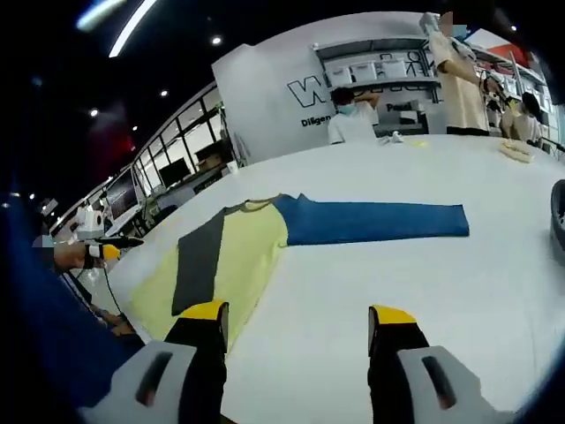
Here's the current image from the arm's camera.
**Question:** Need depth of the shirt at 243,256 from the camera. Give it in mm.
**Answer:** 318 mm.

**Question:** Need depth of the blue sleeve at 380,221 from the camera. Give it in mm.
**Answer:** 288 mm.

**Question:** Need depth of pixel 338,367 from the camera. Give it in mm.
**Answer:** 125 mm.

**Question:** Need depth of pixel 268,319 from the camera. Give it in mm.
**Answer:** 196 mm.

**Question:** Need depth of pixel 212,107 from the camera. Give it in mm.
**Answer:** 3355 mm.

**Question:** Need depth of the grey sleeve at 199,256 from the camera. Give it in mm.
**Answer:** 360 mm.

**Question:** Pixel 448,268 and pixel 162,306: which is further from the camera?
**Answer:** Pixel 162,306.

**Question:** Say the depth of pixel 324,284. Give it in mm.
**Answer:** 219 mm.

